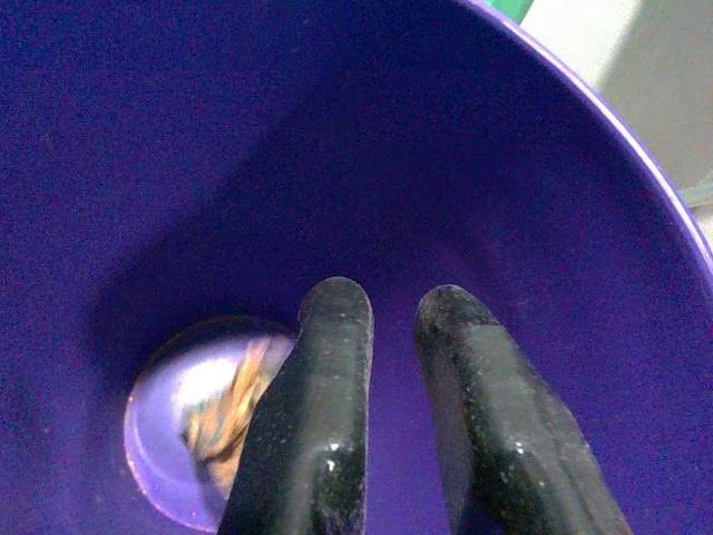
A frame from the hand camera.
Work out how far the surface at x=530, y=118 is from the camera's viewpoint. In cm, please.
19 cm

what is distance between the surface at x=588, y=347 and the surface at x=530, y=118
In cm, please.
10 cm

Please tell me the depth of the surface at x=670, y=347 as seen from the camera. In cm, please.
17 cm

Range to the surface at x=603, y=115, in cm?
18 cm

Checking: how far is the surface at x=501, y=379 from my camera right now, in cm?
6 cm

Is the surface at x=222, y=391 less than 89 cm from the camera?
yes

